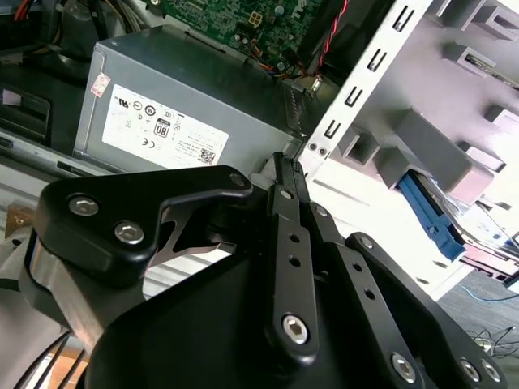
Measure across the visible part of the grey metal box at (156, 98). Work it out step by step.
True span ≈ 15.0 cm
Edges: (84, 97), (284, 101)
Span in pixels = √((284 - 84)² + (101 - 97)²) = 200 px
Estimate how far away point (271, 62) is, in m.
0.318
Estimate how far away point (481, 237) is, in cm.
27.6
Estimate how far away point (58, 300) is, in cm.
7.7
